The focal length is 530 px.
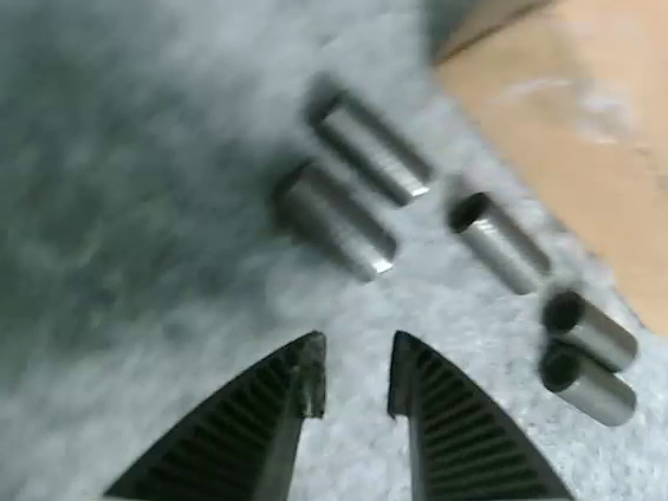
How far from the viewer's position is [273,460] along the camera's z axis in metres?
0.094

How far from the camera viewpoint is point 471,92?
17.9 cm

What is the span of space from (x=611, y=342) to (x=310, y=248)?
0.119 meters

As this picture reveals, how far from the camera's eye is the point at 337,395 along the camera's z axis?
0.152m

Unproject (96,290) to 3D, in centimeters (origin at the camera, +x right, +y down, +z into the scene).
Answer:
(-5.3, 0.9, 12.4)

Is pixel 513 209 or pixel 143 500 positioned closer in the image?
pixel 143 500

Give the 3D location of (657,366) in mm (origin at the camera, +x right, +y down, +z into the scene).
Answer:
(146, 53, 234)

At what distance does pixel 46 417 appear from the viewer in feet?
0.385

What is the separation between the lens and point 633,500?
0.218m

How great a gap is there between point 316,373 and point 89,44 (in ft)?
0.302

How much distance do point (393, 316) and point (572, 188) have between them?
0.085 meters

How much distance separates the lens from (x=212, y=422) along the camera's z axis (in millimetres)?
96

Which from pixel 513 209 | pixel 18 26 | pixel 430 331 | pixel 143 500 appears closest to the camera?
pixel 143 500

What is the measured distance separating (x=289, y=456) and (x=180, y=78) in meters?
0.094

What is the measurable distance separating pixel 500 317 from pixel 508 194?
4.6 centimetres

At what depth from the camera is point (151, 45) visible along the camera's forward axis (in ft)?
0.439

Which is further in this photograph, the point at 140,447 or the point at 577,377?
the point at 577,377

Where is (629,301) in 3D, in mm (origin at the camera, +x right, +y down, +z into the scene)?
(127, 22, 224)

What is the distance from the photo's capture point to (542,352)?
0.193 meters

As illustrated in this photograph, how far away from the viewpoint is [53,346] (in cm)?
11.9

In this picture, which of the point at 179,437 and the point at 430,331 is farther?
the point at 430,331

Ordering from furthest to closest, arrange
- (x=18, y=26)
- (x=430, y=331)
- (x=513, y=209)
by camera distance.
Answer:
(x=513, y=209) → (x=430, y=331) → (x=18, y=26)

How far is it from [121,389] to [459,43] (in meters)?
0.140
